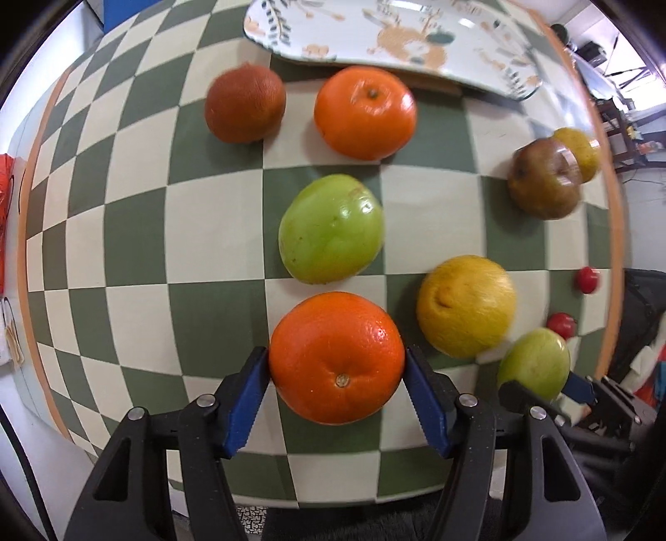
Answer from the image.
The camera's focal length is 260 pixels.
Estimate the distance between the camera and the orange @ x=336, y=352. Say it as you would aloud.
Nine centimetres
width of the orange @ x=336, y=352? Say it as you would aloud.
Six centimetres
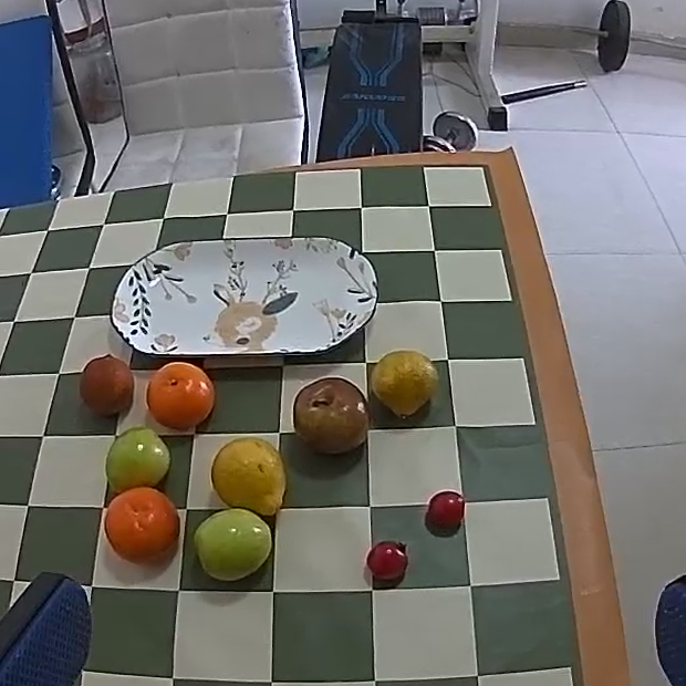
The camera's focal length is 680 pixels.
Estimate the distance between the camera and the orange @ x=141, y=522. Say it as you would aloud.
Fifty-two centimetres
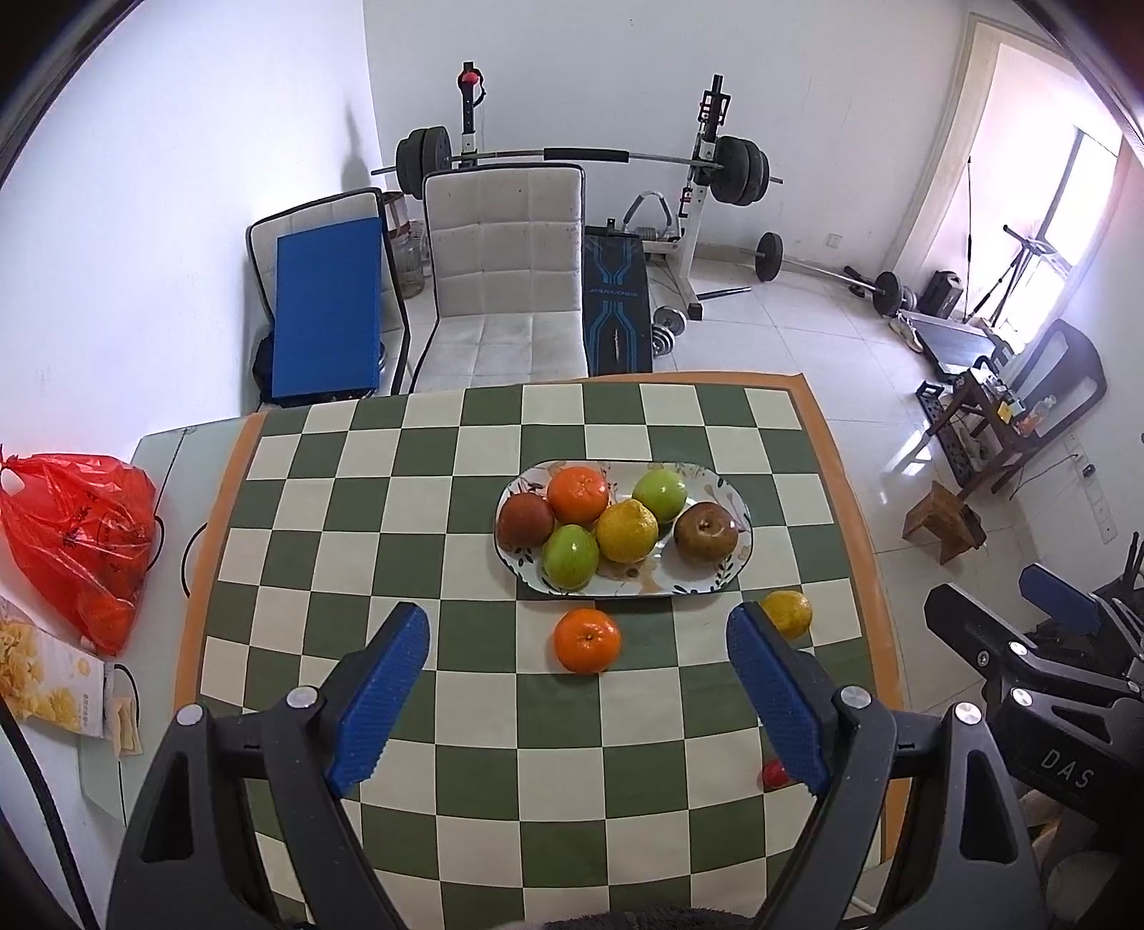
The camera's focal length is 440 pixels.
Estimate the distance between the camera and the oval plate. Say it as you would aloud.
Forty-four centimetres
